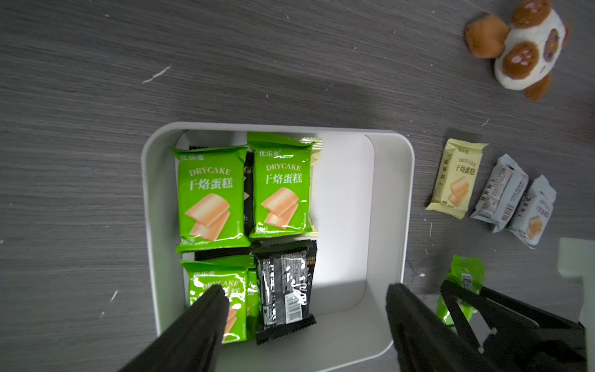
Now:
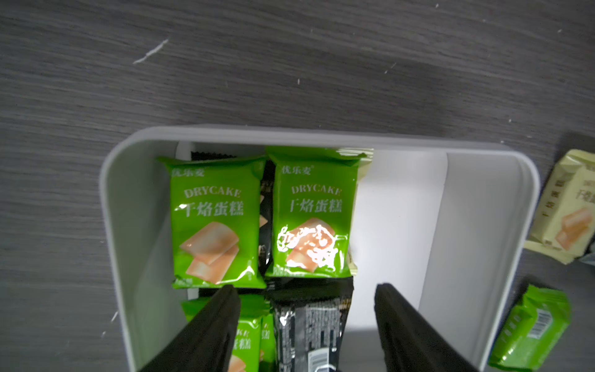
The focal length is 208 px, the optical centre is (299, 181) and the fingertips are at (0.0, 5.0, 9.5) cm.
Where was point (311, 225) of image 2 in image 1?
[281, 193]
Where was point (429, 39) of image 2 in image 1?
[353, 68]
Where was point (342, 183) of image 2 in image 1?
[301, 162]
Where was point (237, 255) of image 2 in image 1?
[228, 218]
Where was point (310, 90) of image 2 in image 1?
[275, 102]
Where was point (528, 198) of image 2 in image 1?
[410, 163]
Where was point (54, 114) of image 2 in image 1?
[73, 121]
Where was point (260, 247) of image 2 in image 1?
[244, 217]
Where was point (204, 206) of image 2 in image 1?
[203, 182]
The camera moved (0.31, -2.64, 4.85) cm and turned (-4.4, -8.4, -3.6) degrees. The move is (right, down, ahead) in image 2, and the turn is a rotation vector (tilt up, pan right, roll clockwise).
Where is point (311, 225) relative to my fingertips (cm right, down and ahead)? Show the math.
Same point in image 1: (281, 193)
Lens distortion: small
With the camera's turn undone = (281, 193) rotated by (4.4, 8.4, 3.6) degrees = (311, 177)
Disparity in y = 177 - 225 = -48 px
Pixels from centre = 177 - 181 = -4 px
Depth = (focal length · move down - pixels from centre · move ahead) / disparity = (208 · (-2.64) - (-4) · 4.85) / (-48) = (-549.12 - (-19.4)) / (-48) = -529.72 / (-48) = 11.0 cm
Right of the camera = (x - centre x) · depth / focal length = (311 - 299) · 11.0 / 208 = 0.6 cm
Down from the camera = (y - centre y) · depth / focal length = (225 - 181) · 11.0 / 208 = 2.3 cm
Offset = (right, down, depth) - fingertips = (0.6, 2.3, 11.0) - (0.0, 5.0, 9.5) = (0.6, -2.7, 1.5) cm
Between the fingers? no
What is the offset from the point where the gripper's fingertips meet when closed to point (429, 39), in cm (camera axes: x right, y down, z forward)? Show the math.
Same point in image 1: (353, 68)
Lens distortion: small, but non-square pixels can throw off triangulation
Depth by eye ≈ 12.8 cm
Right of the camera ≈ 8.0 cm
Down from the camera ≈ -8.2 cm
Offset = (right, down, depth) - fingertips = (8.0, -8.2, 12.8) - (0.0, 5.0, 9.5) = (8.0, -13.2, 3.3) cm
Between the fingers? no
